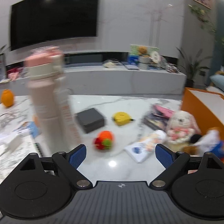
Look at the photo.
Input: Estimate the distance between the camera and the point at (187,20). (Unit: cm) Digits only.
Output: 121.4
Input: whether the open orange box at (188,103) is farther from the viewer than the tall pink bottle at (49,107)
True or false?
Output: true
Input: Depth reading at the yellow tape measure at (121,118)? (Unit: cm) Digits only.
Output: 39.9
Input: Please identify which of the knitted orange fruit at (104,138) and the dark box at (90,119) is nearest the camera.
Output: knitted orange fruit
